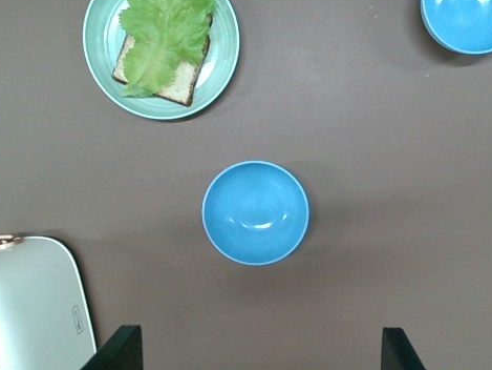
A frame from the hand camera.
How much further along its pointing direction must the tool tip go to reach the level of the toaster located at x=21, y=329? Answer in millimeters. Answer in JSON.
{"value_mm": 263}

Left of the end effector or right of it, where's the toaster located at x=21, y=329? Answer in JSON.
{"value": "left"}

